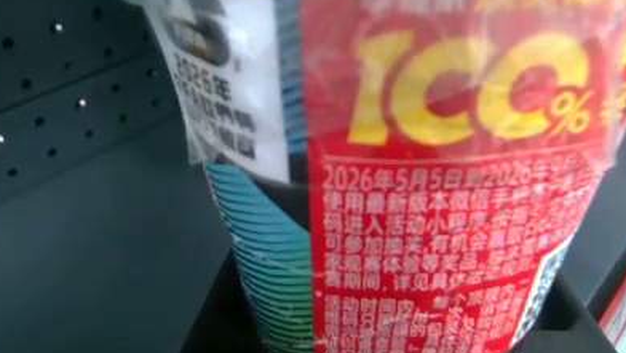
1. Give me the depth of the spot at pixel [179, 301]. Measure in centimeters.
28.2
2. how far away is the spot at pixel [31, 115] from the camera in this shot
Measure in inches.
12.0
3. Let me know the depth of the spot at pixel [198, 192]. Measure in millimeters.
339
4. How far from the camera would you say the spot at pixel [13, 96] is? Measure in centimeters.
29.3
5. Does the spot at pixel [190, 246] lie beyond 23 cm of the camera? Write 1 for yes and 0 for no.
1
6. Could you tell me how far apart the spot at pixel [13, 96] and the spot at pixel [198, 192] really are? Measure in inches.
4.5
